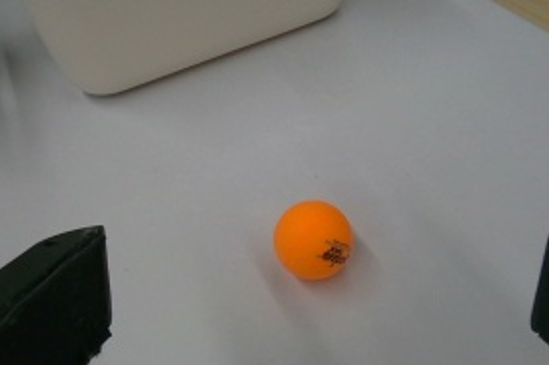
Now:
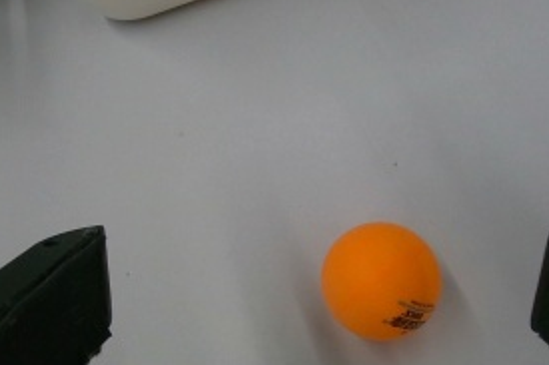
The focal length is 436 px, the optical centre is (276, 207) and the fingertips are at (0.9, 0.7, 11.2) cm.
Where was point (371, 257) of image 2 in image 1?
[302, 219]
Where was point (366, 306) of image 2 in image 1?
[303, 248]
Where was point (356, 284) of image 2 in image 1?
[294, 238]
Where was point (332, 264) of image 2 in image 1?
[278, 232]
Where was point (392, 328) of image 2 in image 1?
[323, 261]
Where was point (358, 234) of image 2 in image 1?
[292, 210]
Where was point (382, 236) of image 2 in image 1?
[309, 205]
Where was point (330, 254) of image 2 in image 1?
[276, 227]
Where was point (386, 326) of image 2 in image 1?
[319, 260]
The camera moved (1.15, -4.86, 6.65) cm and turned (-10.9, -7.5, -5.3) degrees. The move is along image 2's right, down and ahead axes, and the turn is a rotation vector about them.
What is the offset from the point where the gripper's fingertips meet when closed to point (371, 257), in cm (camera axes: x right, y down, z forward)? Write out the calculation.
Same point in image 1: (302, 219)
Lens distortion: small
With the camera's turn undone = (302, 219) rotated by (10.9, 7.5, 5.3) degrees = (364, 140)
Shift in y = 140 - 257 = -117 px
Pixels from centre = 140 - 207 = -67 px
Depth = (focal length * move down - pixels from centre * move ahead) / shift = (436 * (-4.86) - (-67) * 6.65) / (-117) = (-2118.96 - (-445.55)) / (-117) = -1673.41 / (-117) = 14.3 cm
Right of the camera = (x - centre x) * depth / focal length = (371 - 276) * 14.3 / 436 = 3.1 cm
Down from the camera = (y - centre y) * depth / focal length = (257 - 207) * 14.3 / 436 = 1.6 cm
From the fingertips = (right, down, depth) - fingertips = (3.1, 1.6, 14.3) - (0.9, 0.7, 11.2) = (2.2, 0.9, 3.1) cm
Between the fingers? no
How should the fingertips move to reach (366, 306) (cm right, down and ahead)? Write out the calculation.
Same point in image 1: (303, 248)
Lens distortion: small
With the camera's turn undone = (303, 248) rotated by (10.9, 7.5, 5.3) degrees = (361, 170)
Shift in y = 170 - 306 = -136 px
Pixels from centre = 170 - 207 = -37 px
Depth = (focal length * move down - pixels from centre * move ahead) / shift = (436 * (-4.86) - (-37) * 6.65) / (-136) = (-2118.96 - (-246.05)) / (-136) = -1872.91 / (-136) = 13.8 cm
Right of the camera = (x - centre x) * depth / focal length = (366 - 276) * 13.8 / 436 = 2.8 cm
Down from the camera = (y - centre y) * depth / focal length = (306 - 207) * 13.8 / 436 = 3.1 cm
From the fingertips = (right, down, depth) - fingertips = (2.8, 3.1, 13.8) - (0.9, 0.7, 11.2) = (1.9, 2.4, 2.6) cm
Between the fingers? no
